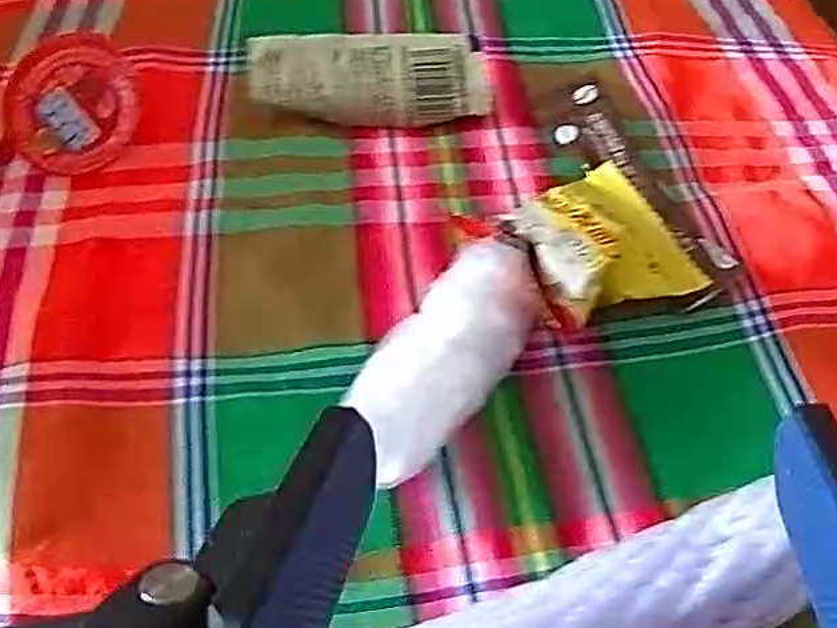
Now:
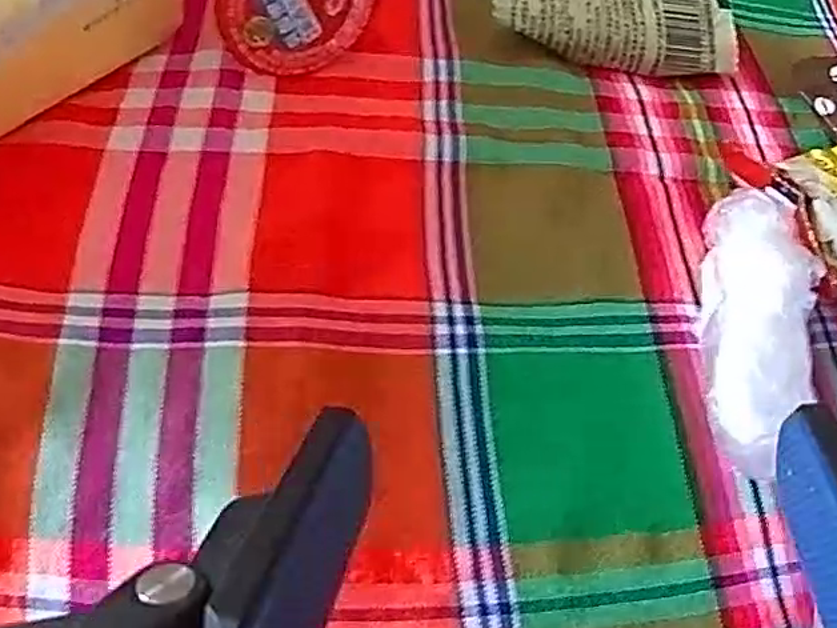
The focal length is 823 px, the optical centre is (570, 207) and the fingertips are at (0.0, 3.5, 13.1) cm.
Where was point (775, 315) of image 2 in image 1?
[445, 357]
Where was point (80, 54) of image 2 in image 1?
out of view
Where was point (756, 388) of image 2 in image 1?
[418, 426]
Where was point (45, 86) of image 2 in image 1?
out of view
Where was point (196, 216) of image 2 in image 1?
out of view
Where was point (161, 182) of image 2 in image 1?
out of view
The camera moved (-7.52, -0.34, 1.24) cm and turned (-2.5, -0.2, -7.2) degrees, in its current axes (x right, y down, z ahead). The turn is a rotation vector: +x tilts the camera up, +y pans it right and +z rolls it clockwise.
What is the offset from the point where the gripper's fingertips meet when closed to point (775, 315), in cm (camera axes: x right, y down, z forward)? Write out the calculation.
Match in image 1: (445, 357)
Lens distortion: small
Corrected for the turn = (445, 357) rotated by (2.5, 0.2, 7.2) degrees = (433, 304)
Parallax in x = 433 − 775 = -342 px
Pixels from centre = 433 − 570 = -137 px
Depth = (focal length × move right − pixels from centre × move ahead) / parallax = (823 × (-7.52) − (-137) × 1.24) / (-342) = (-6188.96 − (-169.88)) / (-342) = -6019.08 / (-342) = 17.6 cm
Right of the camera = (x − centre x) × depth / focal length = (775 − 570) × 17.6 / 823 = 4.4 cm
Down from the camera = (y − centre y) × depth / focal length = (315 − 207) × 17.6 / 823 = 2.3 cm
Offset = (right, down, depth) − fingertips = (4.4, 2.3, 17.6) − (0.0, 3.5, 13.1) = (4.4, -1.2, 4.5) cm
Between the fingers? no
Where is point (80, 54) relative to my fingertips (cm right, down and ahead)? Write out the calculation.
Match in image 1: out of view, so can't triangulate
Depth by eye ≈ 18.3 cm
Right of the camera ≈ -12.7 cm
Down from the camera ≈ -4.0 cm
Offset = (right, down, depth) − fingertips = (-12.7, -4.0, 18.3) − (0.0, 3.5, 13.1) = (-12.7, -7.5, 5.2) cm
Between the fingers? no
